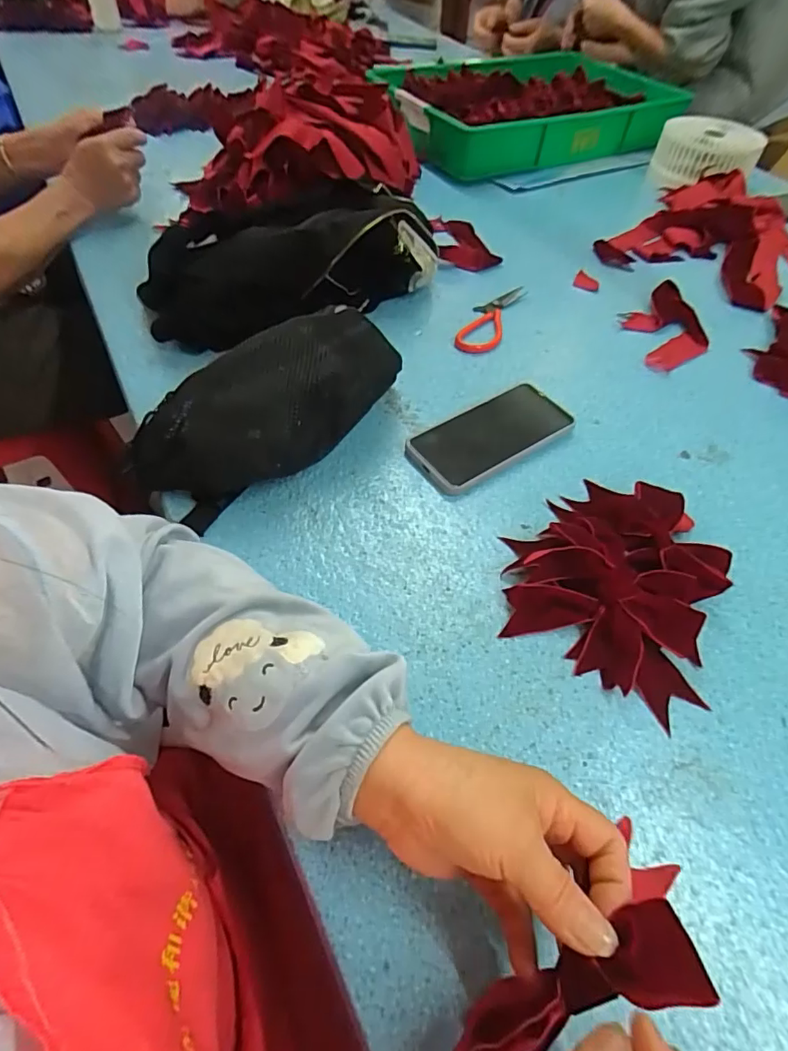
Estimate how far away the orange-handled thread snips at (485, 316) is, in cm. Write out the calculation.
Opposite edges: (519, 286), (470, 355)
Real size ≈ 10.4 cm
Apparent size = √((519 - 470)² + (355 - 286)²) = 85 px
Focal length ≈ 520 px
Depth = focal length × real size / apparent size = 520 × 10.4 / 85 = 63.6 cm
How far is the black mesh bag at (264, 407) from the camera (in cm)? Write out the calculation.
Opposite edges: (144, 488), (384, 335)
Real size ≈ 25.6 cm
Apparent size = √((384 - 144)² + (488 - 335)²) = 285 px
Depth = focal length × real size / apparent size = 520 × 25.6 / 285 = 46.7 cm
